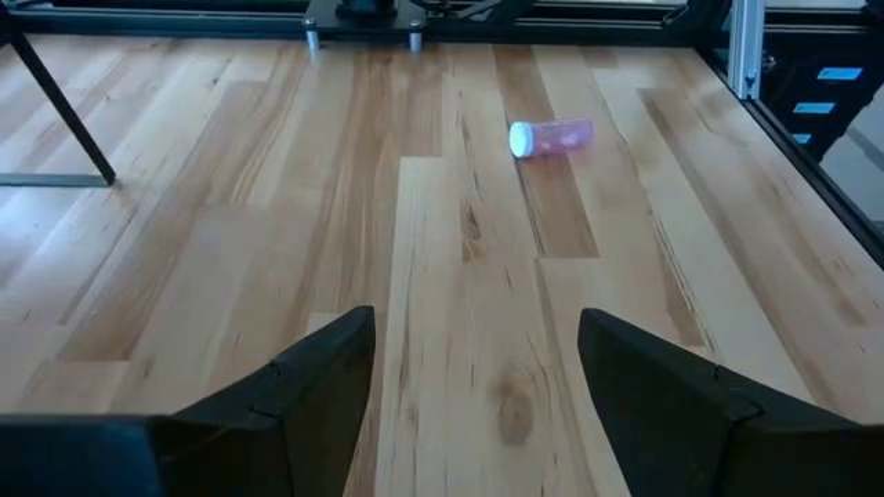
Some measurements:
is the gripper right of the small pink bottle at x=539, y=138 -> No.
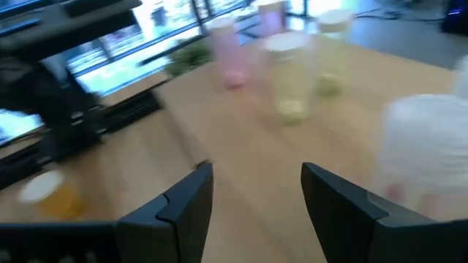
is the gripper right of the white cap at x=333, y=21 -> No.
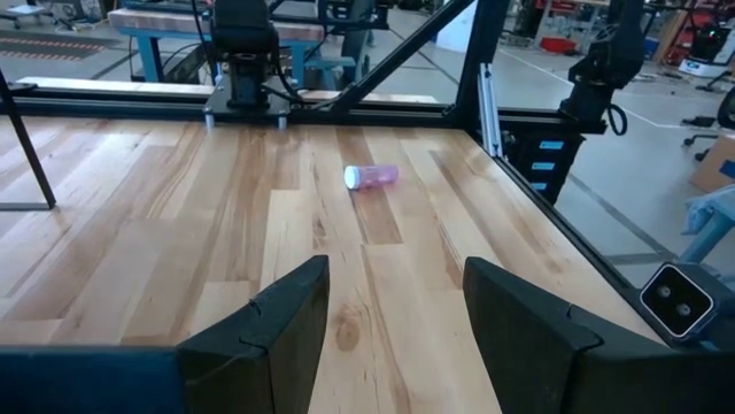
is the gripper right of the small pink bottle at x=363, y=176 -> Yes.
